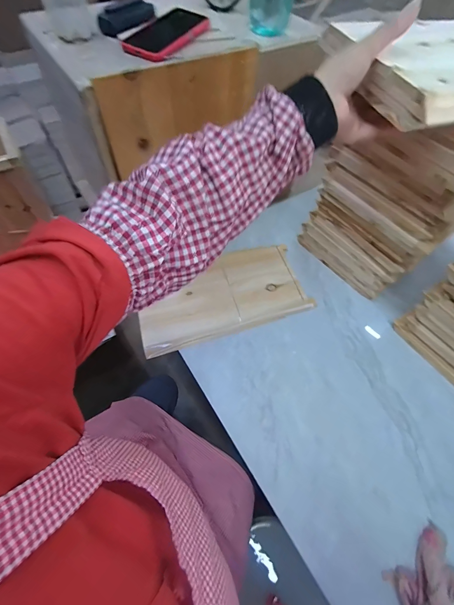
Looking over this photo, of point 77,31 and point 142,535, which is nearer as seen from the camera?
point 142,535

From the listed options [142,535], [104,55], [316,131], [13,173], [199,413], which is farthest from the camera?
[199,413]

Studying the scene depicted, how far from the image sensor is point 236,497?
575 millimetres

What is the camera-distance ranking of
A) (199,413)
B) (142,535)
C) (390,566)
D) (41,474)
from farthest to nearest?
(199,413) → (390,566) → (142,535) → (41,474)

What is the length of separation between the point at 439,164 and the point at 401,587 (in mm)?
571

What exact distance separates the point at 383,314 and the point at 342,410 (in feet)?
0.854

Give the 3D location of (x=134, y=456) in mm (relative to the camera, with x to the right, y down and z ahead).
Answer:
(-88, 146, 273)

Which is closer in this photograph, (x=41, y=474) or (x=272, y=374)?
(x=41, y=474)

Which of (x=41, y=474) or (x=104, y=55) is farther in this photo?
(x=104, y=55)

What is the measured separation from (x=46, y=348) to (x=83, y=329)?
0.025m

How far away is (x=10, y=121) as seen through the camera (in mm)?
1304

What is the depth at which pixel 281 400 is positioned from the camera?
1.748 ft

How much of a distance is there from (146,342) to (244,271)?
26.8 centimetres

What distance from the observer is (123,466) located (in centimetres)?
24.7

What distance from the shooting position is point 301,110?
11.37 inches

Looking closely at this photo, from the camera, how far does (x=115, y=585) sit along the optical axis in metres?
0.173

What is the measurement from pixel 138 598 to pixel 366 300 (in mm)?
649

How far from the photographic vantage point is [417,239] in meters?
0.476

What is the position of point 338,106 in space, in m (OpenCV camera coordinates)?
(0.121, -0.213, 0.312)

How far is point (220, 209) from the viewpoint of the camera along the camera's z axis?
275 millimetres

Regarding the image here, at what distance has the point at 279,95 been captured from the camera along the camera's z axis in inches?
10.99

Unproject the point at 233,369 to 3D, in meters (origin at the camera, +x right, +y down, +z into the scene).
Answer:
(0.013, 0.132, 0.567)

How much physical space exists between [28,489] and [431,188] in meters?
0.536
